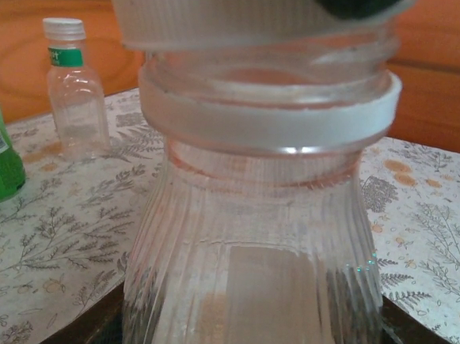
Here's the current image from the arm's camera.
> How many centimeters is the green label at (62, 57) from the camera along each axis? The axes are x right, y up, z backward; give signed x, y, z.
-19.5, 13.3, -33.9
> Report x, y, z in centimeters for the green bottle, relative to the camera, with axes x right, y up, z backward.
-23.1, 0.7, -30.1
